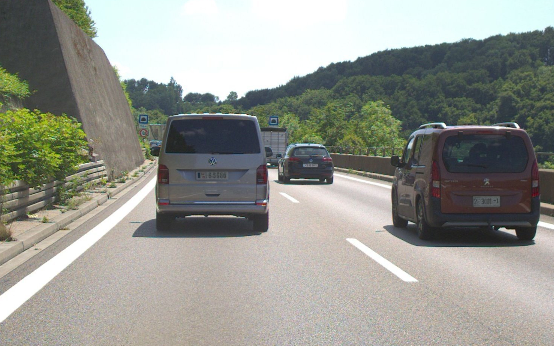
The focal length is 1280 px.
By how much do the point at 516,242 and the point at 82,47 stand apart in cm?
2567

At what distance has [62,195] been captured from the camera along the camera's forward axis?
26.4m

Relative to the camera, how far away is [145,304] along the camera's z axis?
12.0 metres

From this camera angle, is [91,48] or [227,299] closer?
[227,299]

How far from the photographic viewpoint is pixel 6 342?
9586 millimetres

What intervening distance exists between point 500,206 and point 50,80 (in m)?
23.0

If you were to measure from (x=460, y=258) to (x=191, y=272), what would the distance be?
414 cm

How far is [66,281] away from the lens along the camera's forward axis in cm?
1369

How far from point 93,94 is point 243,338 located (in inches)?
1286

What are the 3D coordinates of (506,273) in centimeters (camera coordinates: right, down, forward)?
(268, 117, 1510)

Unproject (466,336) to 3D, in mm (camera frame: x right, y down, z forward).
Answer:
(1489, 1281, 10160)

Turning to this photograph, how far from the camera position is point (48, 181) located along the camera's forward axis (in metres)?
22.1

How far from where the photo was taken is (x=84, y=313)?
444 inches

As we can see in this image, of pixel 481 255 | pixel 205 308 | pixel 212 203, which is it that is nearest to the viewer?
pixel 205 308

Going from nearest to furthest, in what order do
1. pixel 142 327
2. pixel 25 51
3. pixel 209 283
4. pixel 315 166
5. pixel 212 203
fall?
pixel 142 327, pixel 209 283, pixel 212 203, pixel 25 51, pixel 315 166

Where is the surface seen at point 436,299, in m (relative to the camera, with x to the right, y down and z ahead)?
(1.56, 1.22, 12.59)

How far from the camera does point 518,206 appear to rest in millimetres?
18846

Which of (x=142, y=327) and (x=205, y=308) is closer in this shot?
(x=142, y=327)

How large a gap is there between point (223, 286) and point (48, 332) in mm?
3539

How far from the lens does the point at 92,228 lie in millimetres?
21602

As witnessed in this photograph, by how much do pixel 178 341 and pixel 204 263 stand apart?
6095mm

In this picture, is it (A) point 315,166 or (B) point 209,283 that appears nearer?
(B) point 209,283

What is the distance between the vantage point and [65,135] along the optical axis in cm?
2559
